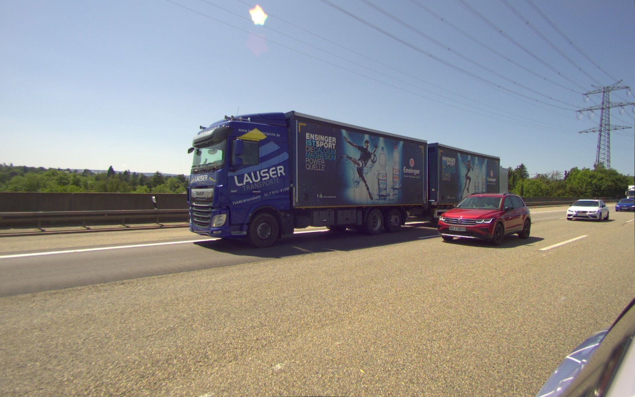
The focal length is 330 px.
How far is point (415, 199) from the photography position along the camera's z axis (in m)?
14.3

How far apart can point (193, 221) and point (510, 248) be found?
9255mm

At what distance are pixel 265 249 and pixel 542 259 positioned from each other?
6.89 metres

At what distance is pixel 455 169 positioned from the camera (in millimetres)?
16599

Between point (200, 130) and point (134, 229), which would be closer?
point (200, 130)

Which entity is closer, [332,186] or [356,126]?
[332,186]

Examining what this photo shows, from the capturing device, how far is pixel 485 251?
348 inches

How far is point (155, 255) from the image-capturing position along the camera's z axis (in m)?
7.85

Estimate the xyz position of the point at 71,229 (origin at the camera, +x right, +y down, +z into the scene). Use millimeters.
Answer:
(-8949, 1232, 12137)

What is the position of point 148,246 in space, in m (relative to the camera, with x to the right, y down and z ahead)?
(-4.65, 1.40, 9.25)

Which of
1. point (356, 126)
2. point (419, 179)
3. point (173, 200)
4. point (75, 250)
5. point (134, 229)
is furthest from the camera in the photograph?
point (173, 200)

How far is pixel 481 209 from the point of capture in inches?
415

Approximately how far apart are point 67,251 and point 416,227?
43.0 feet

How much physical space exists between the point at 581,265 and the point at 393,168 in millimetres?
6995

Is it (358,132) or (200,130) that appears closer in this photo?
(200,130)

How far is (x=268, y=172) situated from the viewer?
939 centimetres

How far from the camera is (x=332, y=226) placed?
13.5 metres

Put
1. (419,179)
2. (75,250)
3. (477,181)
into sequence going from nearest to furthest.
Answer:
(75,250) → (419,179) → (477,181)

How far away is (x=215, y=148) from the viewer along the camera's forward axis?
1095 centimetres

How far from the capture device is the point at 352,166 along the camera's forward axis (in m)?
11.7

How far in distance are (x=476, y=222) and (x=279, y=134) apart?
6591 millimetres

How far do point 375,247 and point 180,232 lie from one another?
7633 mm

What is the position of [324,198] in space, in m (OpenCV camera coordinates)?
(0.38, 0.14, 10.77)
